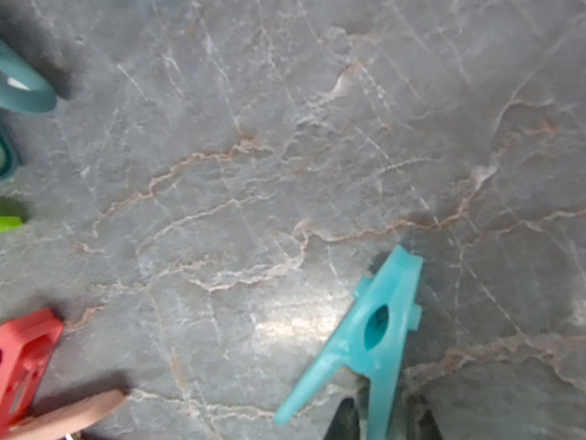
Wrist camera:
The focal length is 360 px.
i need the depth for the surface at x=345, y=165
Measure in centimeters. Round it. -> 8 centimeters
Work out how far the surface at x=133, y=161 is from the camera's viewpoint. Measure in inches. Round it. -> 4 inches
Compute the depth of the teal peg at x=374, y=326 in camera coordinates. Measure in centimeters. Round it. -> 9 centimeters
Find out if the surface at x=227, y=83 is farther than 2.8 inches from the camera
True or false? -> True
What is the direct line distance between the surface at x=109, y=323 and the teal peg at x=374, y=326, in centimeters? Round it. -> 9 centimeters
